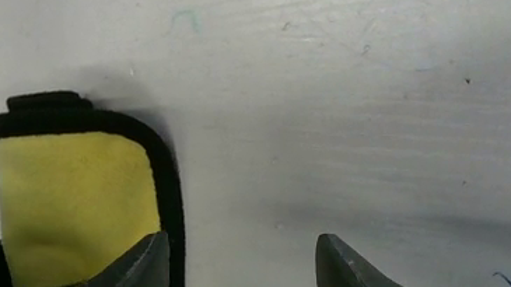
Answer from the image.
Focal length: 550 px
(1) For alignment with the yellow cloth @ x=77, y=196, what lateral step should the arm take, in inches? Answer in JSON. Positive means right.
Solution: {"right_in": -2.7}
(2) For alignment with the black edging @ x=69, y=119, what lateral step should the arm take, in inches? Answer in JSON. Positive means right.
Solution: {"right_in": -2.8}
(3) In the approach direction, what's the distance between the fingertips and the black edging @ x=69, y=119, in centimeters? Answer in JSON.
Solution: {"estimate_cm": 8.1}
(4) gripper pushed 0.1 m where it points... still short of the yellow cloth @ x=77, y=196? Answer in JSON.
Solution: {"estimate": false}
